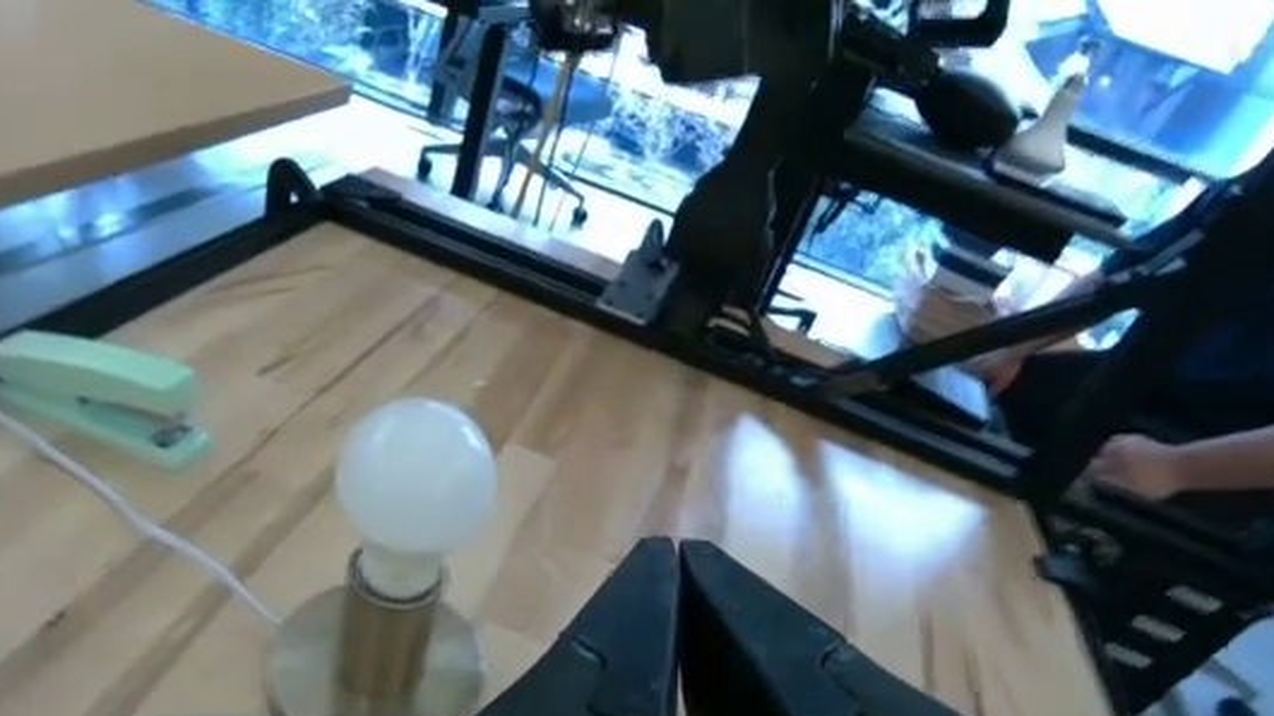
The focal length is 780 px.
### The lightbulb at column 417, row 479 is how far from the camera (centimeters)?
27.2 centimeters

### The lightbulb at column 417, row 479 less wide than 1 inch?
No

